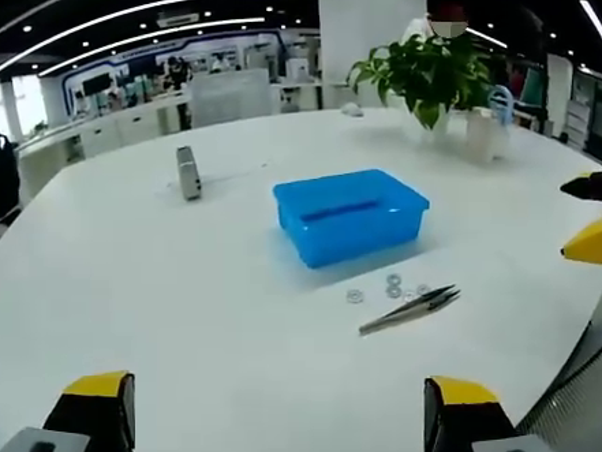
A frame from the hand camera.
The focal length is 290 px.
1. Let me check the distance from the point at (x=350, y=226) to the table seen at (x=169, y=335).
approx 21.2 centimetres
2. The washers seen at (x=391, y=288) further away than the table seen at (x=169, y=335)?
Yep
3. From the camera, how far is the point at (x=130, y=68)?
394.0 centimetres from the camera.
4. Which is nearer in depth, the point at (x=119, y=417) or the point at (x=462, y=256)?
The nearer one is the point at (x=119, y=417).
